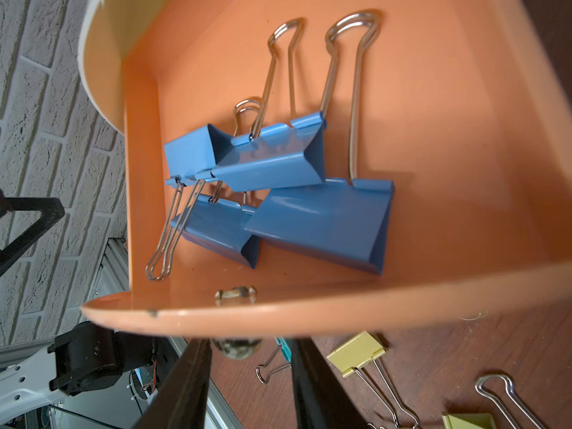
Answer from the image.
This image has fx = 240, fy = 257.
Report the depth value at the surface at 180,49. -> 16.0 cm.
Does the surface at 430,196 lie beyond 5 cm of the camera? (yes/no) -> Yes.
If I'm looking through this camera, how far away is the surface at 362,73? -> 10.0 cm.
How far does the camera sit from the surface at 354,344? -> 24.5 cm.
